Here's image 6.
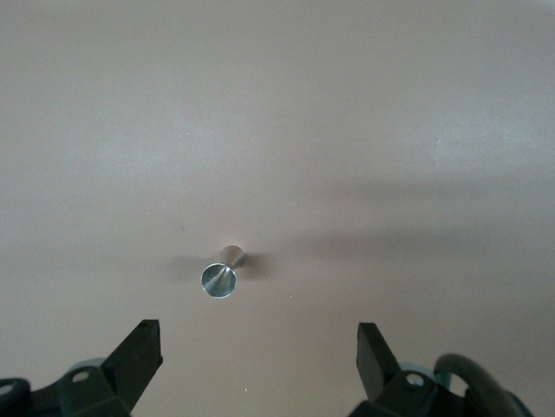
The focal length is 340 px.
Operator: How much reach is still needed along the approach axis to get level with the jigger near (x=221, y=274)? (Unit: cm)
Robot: about 31.8 cm
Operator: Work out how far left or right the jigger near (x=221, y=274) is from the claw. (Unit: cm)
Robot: 7.5 cm left
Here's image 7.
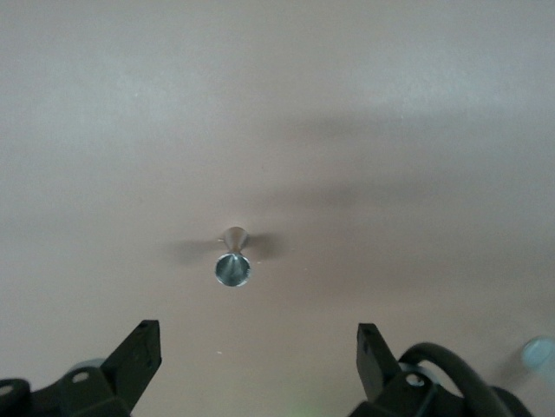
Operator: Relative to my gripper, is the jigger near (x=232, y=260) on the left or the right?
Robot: left
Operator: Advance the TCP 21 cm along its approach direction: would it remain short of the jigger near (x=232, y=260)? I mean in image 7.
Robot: yes
